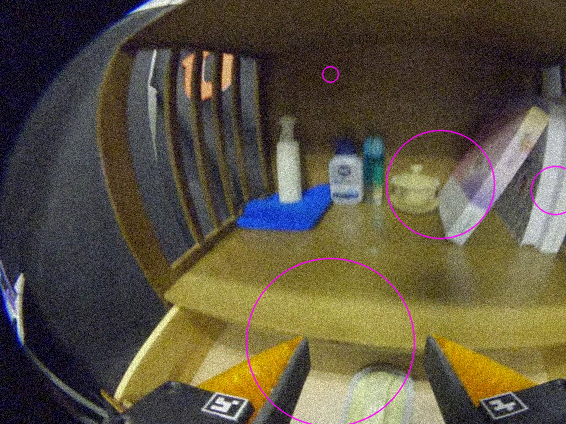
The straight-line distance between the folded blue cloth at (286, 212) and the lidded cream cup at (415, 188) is two hundred eight millimetres.
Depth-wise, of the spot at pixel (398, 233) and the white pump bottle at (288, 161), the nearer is the spot at pixel (398, 233).
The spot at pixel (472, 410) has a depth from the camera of thirty-eight millimetres.
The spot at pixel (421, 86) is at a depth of three hundred thirty-seven millimetres.
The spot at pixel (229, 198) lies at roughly four hundred thirty millimetres from the camera.
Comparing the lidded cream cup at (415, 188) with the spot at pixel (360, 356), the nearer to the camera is the spot at pixel (360, 356).
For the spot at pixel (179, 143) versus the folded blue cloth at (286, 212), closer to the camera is the spot at pixel (179, 143).
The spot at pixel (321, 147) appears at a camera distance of four hundred seventy-two millimetres.
